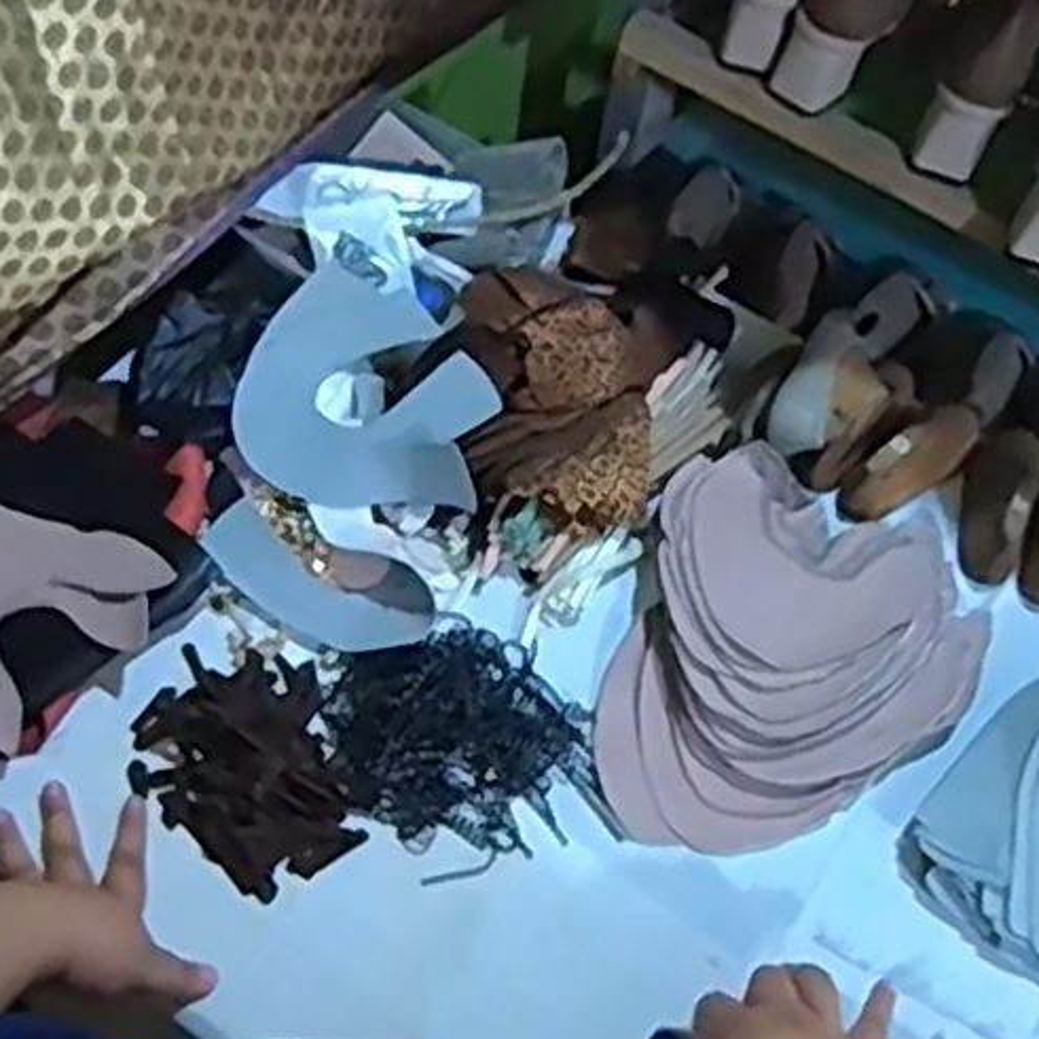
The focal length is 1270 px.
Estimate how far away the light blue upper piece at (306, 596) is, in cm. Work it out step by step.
Edges: (217, 517), (409, 644)
Physical span ≈ 15.5 cm
Span in pixels = √((409 − 217)² + (644 − 517)²) = 230 px
Depth = focal length × physical span / span in pixels = 1270 × 15.5 / 230 = 85.6 cm
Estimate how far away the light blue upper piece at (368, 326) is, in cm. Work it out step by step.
Edges: (231, 403), (500, 403)
Physical span ≈ 19.1 cm
Span in pixels = 500 − 231 = 269 px
Depth = focal length × physical span / span in pixels = 1270 × 19.1 / 269 = 90.2 cm
